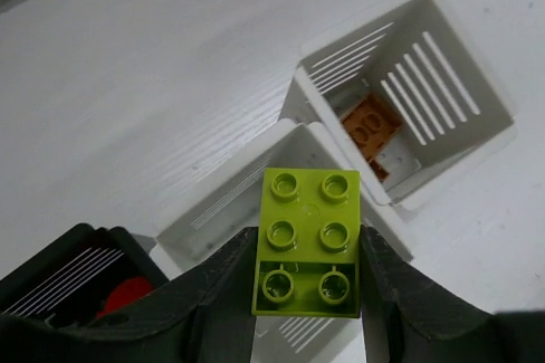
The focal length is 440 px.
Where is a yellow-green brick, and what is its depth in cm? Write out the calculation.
Pixel: (307, 208)
Endpoints: (305, 316), (311, 168)
Apparent size = sqrt((311 - 305)**2 + (316 - 168)**2) = 148 px
Physical size ~ 4.6 cm
Distance = focal length * physical size / apparent size = 440 * 4.6 / 148 = 13.7 cm
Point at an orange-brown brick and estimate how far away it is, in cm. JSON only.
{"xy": [369, 126], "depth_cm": 28.3}
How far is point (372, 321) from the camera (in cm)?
9.9
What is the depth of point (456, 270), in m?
0.301
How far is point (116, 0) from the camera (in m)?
0.279
